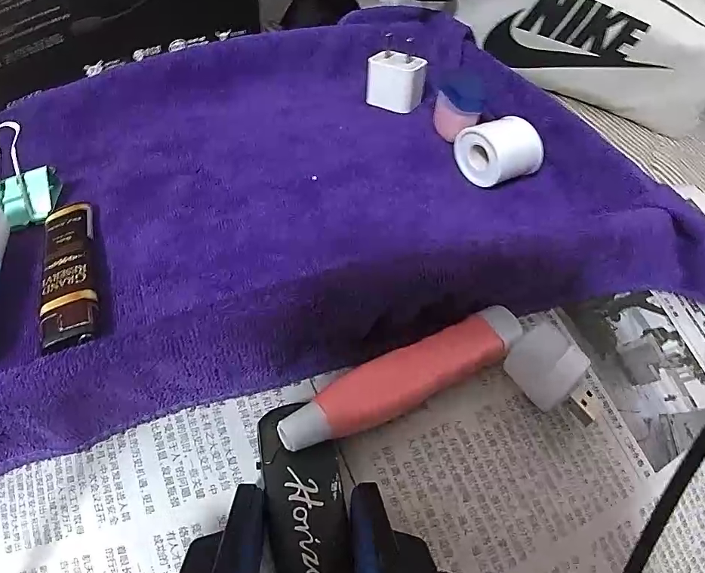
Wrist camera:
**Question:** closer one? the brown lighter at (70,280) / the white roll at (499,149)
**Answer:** brown lighter

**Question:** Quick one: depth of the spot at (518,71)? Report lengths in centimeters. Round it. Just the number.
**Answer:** 30

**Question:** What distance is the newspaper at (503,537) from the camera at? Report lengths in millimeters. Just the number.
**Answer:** 112

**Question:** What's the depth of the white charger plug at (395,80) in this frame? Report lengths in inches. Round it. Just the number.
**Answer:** 9

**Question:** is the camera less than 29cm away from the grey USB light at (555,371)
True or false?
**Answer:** True

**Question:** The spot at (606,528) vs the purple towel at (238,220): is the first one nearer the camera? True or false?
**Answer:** True

